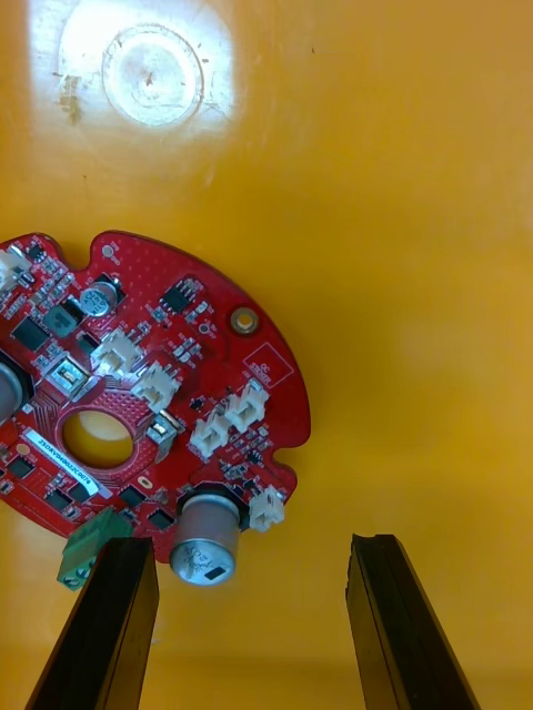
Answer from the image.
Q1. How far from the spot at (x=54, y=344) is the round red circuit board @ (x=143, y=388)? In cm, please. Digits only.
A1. 2.3

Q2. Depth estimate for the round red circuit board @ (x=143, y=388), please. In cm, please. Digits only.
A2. 9.4

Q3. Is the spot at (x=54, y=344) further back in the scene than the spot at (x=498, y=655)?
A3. No

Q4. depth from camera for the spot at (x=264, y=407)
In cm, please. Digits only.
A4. 10.1

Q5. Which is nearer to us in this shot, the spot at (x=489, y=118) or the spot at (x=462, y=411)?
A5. spot at (x=489, y=118)

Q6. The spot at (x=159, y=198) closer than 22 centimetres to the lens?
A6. Yes

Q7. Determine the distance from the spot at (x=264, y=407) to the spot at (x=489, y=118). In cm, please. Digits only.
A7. 8.3

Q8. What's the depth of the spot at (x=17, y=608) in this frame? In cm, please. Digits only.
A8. 13.5

